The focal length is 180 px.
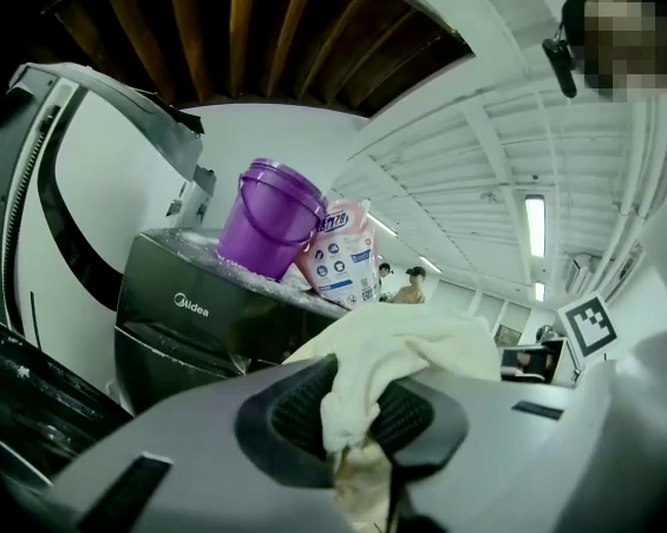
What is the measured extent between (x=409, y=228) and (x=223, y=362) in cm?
422.2

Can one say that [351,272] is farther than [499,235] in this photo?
No

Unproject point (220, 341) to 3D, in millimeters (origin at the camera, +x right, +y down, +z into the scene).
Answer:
(-144, 94, 196)

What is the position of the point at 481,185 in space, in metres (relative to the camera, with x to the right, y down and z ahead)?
(1.762, -0.983, 1.645)

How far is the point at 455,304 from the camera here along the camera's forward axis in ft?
15.905

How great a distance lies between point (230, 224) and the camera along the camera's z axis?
0.860 ft

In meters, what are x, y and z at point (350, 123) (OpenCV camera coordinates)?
(0.157, -1.494, 1.554)

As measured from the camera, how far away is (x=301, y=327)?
235mm

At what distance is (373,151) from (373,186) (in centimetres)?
89.4

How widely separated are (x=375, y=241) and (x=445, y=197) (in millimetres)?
2628

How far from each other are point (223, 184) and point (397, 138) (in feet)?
5.529

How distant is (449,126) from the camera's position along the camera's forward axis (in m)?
1.234

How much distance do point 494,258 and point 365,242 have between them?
404.1 cm

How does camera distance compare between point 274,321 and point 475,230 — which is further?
point 475,230

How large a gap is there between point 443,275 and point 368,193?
3.656m

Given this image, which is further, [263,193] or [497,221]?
[497,221]

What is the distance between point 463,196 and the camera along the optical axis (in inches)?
79.39

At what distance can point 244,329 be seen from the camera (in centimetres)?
20.6

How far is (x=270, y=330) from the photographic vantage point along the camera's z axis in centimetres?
21.9

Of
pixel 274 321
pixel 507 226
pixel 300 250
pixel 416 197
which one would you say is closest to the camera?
pixel 274 321

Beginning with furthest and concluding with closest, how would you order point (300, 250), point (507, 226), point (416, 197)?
point (416, 197) > point (507, 226) > point (300, 250)

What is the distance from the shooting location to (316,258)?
0.342 m

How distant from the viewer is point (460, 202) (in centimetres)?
215.7
